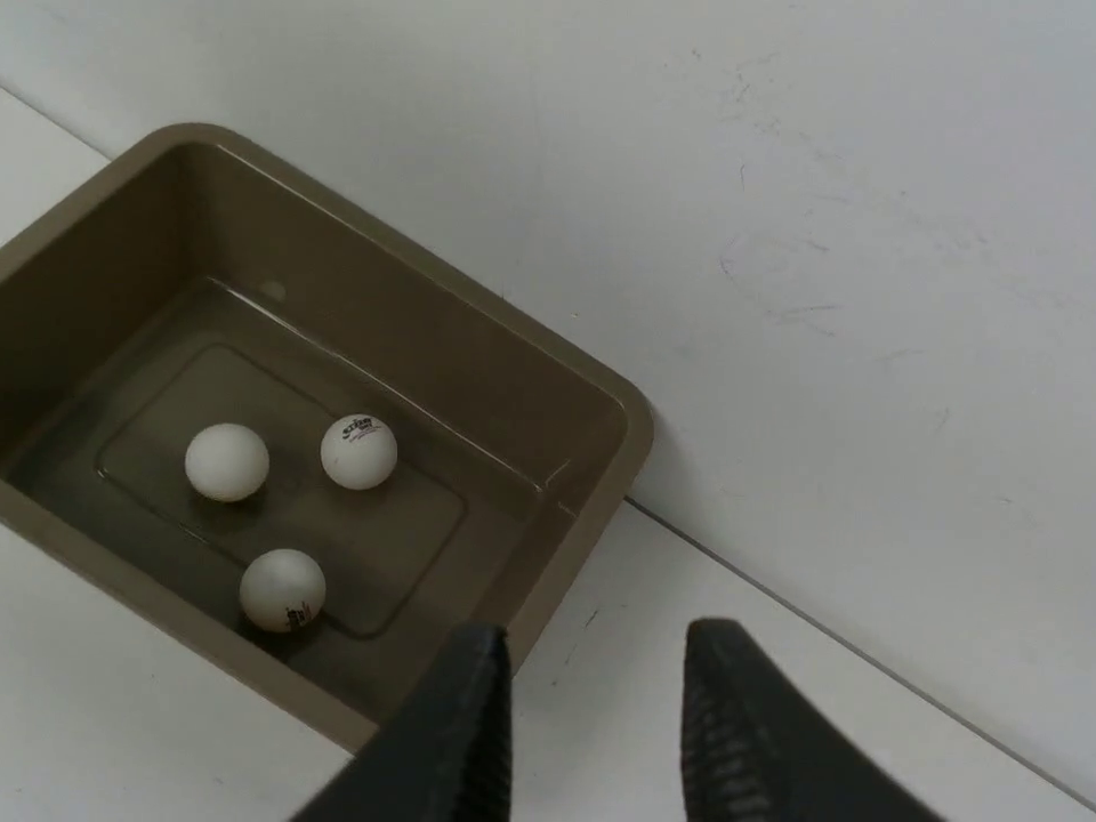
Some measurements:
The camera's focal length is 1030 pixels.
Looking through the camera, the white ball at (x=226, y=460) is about 0.505 metres away.
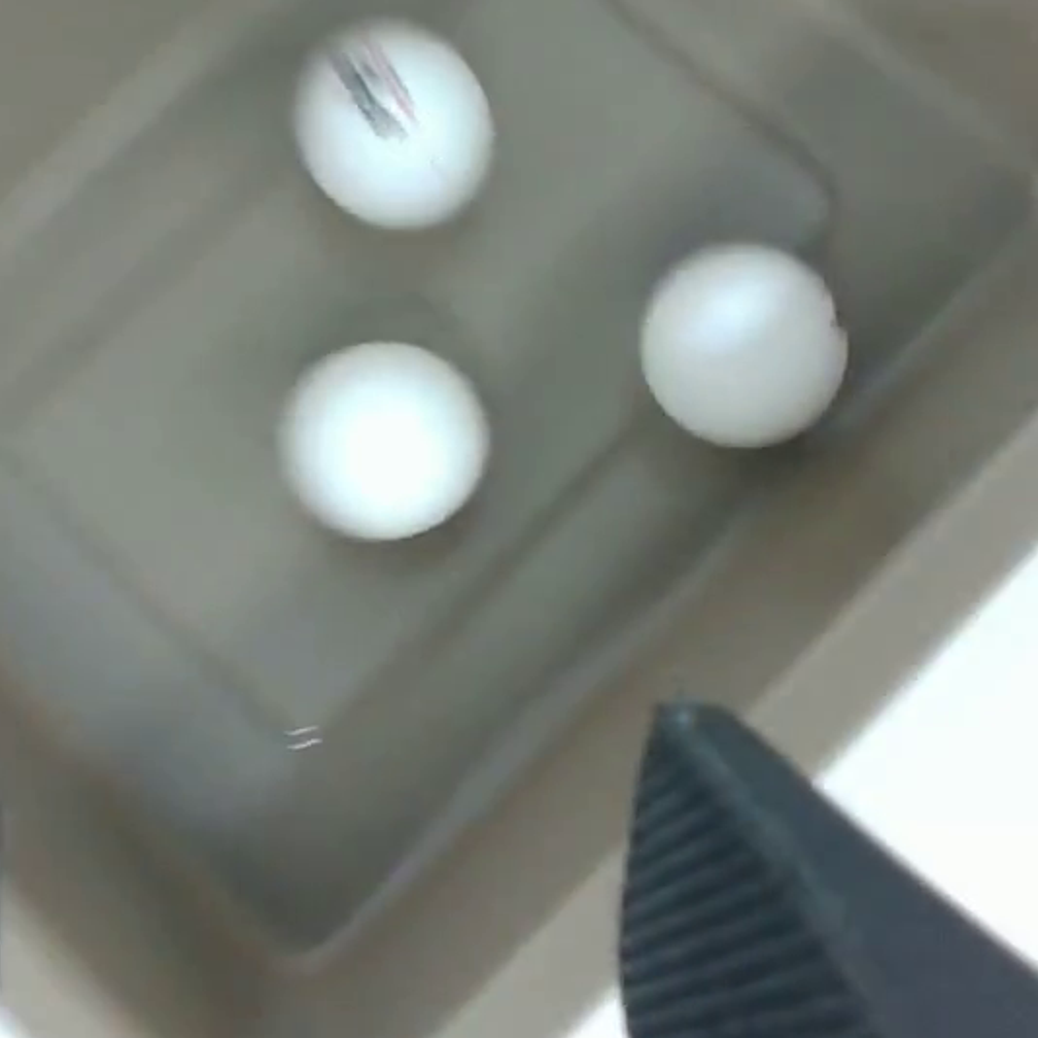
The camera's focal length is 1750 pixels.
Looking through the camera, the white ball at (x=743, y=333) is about 0.328 metres away.
